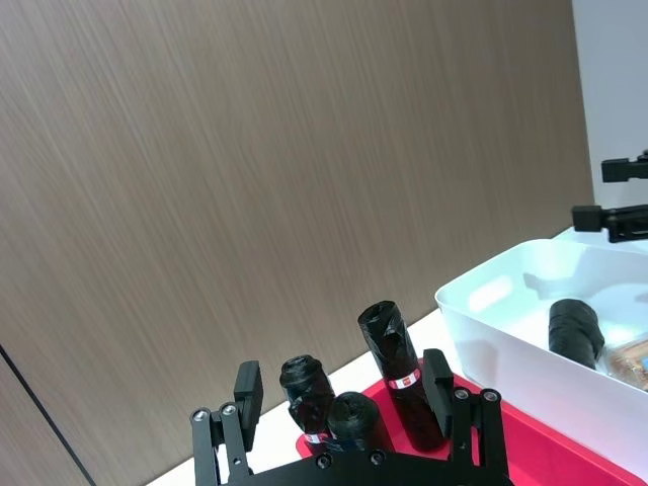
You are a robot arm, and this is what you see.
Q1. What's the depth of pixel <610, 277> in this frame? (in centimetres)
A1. Approx. 47.2 cm.

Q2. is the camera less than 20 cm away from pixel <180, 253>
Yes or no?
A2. No.

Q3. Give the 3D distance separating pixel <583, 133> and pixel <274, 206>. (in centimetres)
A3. Approx. 64.0 cm.

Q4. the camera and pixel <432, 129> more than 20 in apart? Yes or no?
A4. Yes.

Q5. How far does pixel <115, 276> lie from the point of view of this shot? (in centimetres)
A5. Approx. 46.6 cm.

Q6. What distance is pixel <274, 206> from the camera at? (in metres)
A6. Approx. 0.540 m.

